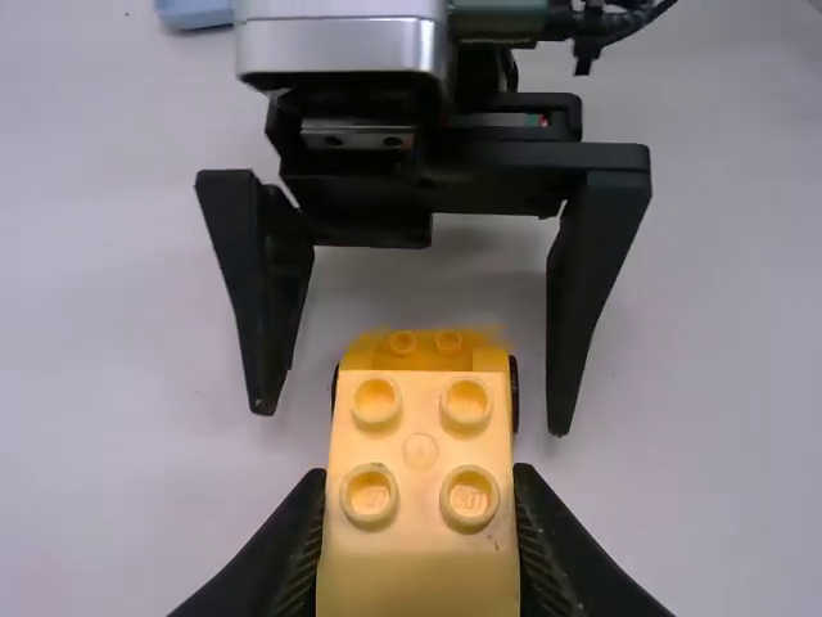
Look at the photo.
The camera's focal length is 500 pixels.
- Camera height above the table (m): 0.173
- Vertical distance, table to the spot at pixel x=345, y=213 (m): 0.050
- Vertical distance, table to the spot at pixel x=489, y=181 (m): 0.072
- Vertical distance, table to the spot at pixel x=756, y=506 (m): 0.000
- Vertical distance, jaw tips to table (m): 0.076
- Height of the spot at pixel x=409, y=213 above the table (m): 0.050
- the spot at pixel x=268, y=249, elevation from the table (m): 0.062
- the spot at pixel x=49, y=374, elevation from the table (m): 0.000
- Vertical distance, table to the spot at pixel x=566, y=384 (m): 0.033
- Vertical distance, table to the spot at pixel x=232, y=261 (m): 0.064
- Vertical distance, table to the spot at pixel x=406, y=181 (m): 0.074
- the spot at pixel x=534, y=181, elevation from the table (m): 0.072
